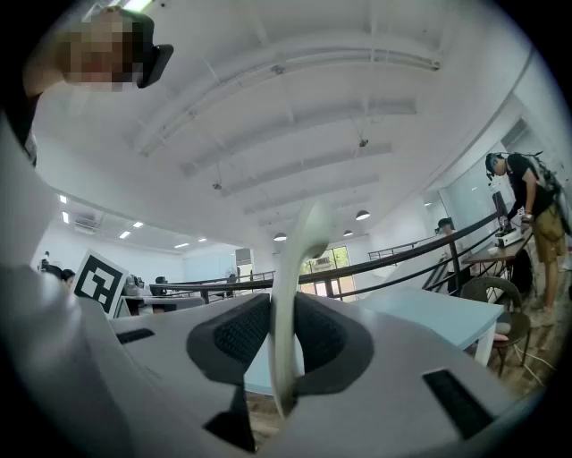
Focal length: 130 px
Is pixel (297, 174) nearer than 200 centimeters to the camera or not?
no
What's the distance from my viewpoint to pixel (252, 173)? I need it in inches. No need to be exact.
150
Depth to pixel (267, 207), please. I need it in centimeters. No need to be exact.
548
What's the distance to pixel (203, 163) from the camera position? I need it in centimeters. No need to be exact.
288
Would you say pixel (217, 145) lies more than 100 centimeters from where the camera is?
yes
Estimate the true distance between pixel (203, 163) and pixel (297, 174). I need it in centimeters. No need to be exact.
273
